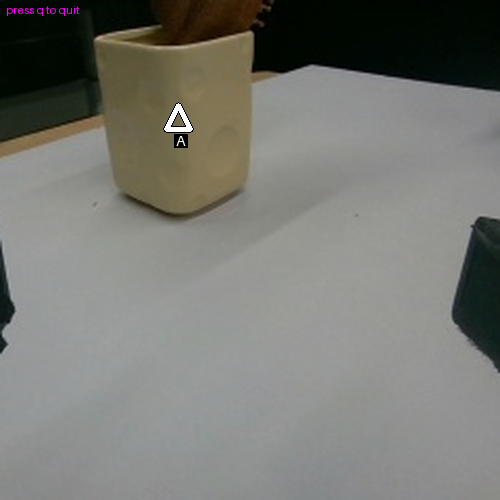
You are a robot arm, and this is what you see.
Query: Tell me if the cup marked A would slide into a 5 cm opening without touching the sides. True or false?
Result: false
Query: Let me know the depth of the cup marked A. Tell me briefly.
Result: It's about 26.7 cm away.
